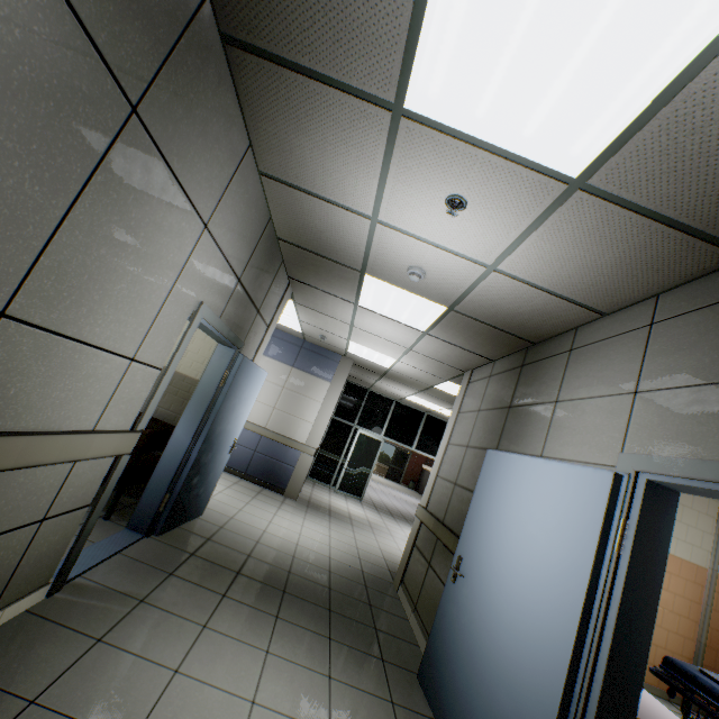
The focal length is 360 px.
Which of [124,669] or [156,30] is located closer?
[156,30]

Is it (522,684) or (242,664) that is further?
(242,664)

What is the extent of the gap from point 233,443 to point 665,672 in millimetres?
5449

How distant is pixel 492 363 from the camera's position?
4.86 metres

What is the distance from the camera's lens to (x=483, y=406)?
4.57 m

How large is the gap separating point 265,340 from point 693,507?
6.87 meters

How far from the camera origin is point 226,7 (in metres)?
1.69

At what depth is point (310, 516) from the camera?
6883 millimetres

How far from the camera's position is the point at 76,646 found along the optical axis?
6.76ft

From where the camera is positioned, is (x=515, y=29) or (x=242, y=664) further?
(x=242, y=664)

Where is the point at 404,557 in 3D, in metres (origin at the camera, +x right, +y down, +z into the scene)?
(0.64, 2.79, 5.06)

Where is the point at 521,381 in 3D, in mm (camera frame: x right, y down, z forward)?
(1732, 234, 3836)

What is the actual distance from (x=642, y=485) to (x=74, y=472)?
3.24m

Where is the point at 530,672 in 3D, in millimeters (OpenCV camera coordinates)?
(975, 1780, 2045)

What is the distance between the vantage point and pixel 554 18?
4.19ft

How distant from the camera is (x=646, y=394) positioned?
2188 mm

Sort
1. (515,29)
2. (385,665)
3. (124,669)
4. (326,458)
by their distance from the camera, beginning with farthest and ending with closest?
(326,458) → (385,665) → (124,669) → (515,29)

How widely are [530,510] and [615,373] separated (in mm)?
1136

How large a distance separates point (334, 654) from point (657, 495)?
2.68 metres

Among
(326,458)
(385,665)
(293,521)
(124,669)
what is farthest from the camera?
(326,458)

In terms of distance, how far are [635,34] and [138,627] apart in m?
3.95

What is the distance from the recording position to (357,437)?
35.8ft

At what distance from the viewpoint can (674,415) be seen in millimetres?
1954
